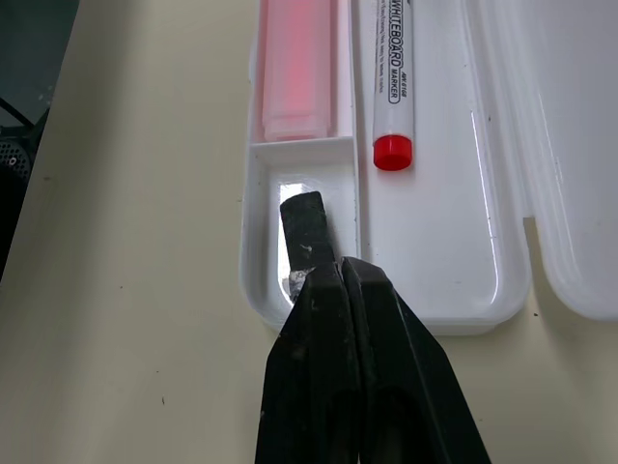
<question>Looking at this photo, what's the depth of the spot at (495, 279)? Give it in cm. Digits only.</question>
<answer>13</answer>
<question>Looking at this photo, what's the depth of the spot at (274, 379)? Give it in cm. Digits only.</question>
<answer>6</answer>
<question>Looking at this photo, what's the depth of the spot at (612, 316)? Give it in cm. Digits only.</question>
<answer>11</answer>
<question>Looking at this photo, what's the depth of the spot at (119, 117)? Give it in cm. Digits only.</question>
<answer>19</answer>
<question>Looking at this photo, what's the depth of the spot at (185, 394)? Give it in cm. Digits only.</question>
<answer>14</answer>
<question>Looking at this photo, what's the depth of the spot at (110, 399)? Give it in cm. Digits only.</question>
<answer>15</answer>
